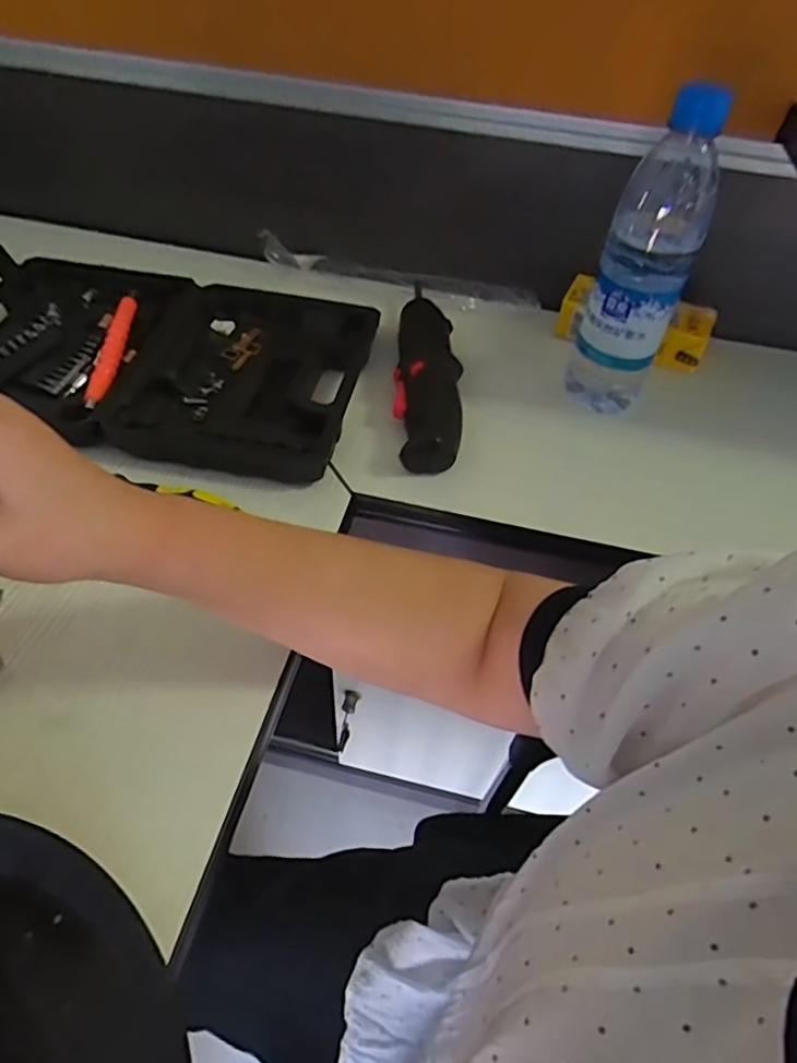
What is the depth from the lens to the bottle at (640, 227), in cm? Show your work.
Opposite edges: (718, 84), (585, 402)
Real size parallel to the image plane ≈ 25.0 cm
Size in the image = √((718 - 585)² + (402 - 84)²) = 345 px
Focal length ≈ 630 px
Distance from the camera = focal length × real size / size in the image = 630 × 25.0 / 345 = 45.7 cm
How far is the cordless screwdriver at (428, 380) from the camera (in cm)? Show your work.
Opposite edges: (419, 287), (415, 475)
Real size parallel to the image plane ≈ 15.2 cm
Size in the image = √((419 - 415)² + (475 - 287)²) = 188 px
Distance from the camera = focal length × real size / size in the image = 630 × 15.2 / 188 = 50.9 cm
